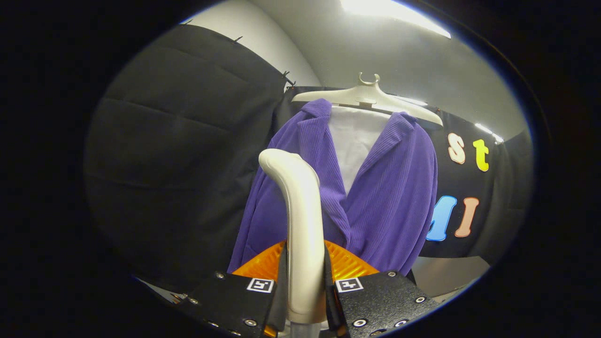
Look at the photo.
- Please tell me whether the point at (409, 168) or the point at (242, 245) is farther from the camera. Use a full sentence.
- Of the point at (409, 168) and the point at (242, 245), the more distant from the viewpoint is the point at (242, 245).
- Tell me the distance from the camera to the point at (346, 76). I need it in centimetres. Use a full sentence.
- The point at (346, 76) has a depth from the camera of 268.4 centimetres.
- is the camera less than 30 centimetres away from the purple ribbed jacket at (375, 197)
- yes
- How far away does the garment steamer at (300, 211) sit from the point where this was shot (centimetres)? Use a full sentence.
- The camera is separated from the garment steamer at (300, 211) by 12.2 centimetres.
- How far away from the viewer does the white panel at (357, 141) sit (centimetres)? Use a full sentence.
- The depth at the white panel at (357, 141) is 27.2 centimetres.
